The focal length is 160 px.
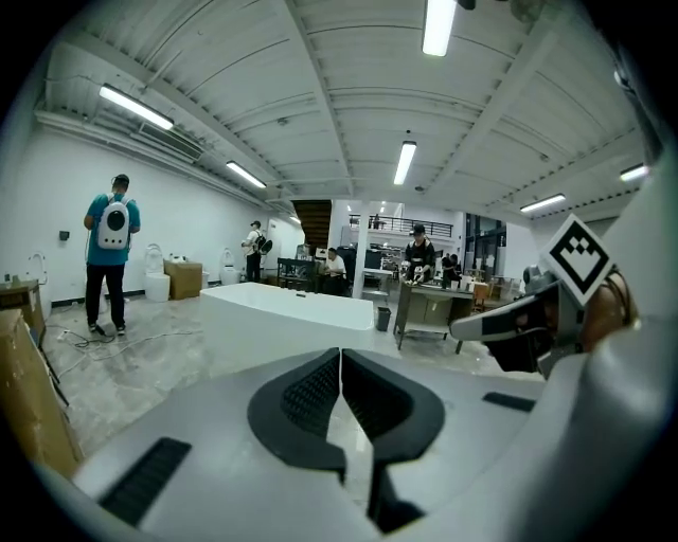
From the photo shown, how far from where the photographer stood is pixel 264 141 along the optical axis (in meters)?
2.235

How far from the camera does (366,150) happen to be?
2422mm

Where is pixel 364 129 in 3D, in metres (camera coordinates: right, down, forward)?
(0.404, -2.108, 1.902)

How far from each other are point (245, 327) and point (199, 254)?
141.65 inches

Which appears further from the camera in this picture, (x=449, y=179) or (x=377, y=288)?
(x=377, y=288)

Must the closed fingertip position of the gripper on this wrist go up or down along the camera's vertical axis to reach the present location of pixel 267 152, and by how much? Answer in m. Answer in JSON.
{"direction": "up", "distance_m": 2.404}

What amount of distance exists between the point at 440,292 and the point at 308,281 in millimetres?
3278

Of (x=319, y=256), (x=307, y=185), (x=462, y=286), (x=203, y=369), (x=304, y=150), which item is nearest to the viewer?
(x=203, y=369)

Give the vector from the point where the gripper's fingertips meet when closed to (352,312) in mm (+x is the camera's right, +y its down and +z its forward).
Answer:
(131, 351, 1395)

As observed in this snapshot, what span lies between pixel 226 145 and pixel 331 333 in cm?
368.4

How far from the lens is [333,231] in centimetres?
459.4

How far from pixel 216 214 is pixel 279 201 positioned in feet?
6.956

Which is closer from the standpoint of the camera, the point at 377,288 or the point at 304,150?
the point at 304,150

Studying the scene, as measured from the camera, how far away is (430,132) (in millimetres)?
1691

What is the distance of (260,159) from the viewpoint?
270.2 centimetres

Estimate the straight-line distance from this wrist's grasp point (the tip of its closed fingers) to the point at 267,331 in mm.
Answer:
1066

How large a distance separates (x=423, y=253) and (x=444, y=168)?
1906 millimetres

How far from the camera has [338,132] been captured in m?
1.917

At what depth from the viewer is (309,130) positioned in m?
2.025

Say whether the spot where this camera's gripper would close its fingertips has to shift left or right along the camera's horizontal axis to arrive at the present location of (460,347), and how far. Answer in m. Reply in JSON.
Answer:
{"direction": "right", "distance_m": 1.466}

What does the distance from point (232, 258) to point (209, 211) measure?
1456mm

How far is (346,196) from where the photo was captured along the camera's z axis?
413.7 cm

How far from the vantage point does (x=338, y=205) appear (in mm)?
4845

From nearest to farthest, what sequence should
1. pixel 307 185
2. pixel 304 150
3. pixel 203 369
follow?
pixel 203 369 < pixel 304 150 < pixel 307 185

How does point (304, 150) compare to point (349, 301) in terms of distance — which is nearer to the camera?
point (349, 301)

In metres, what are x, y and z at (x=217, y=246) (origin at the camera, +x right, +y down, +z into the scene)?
(-3.277, -0.680, 3.744)

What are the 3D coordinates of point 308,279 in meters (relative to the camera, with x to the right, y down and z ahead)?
(-0.779, 0.245, 4.245)
